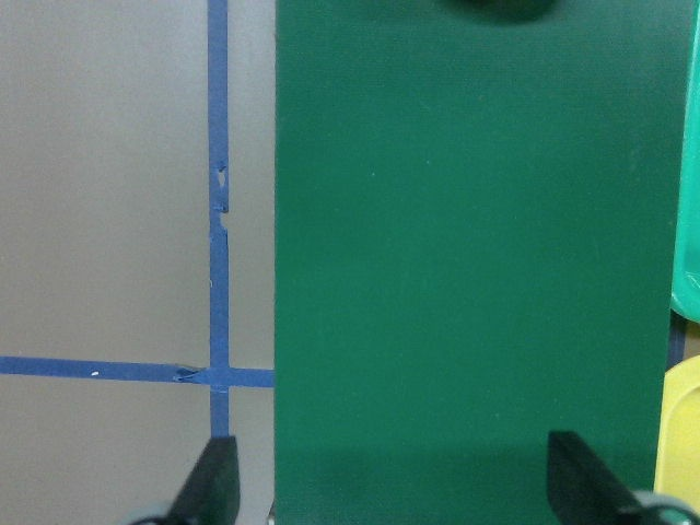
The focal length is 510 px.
- Which object has the greater depth, the spot at pixel (x=660, y=68) or the spot at pixel (x=59, y=409)?
- the spot at pixel (x=59, y=409)
- camera-to-spot at pixel (x=117, y=433) minus camera-to-spot at pixel (x=346, y=271)?
- 86 millimeters
- How much distance separates the camera from the spot at pixel (x=372, y=235)?
- 191 millimeters
- Please give distance of the spot at pixel (x=346, y=271) from the spot at pixel (x=117, y=433).
- 178 millimeters
- What's the range from the camera to the spot at pixel (x=338, y=210)?
- 190 millimeters
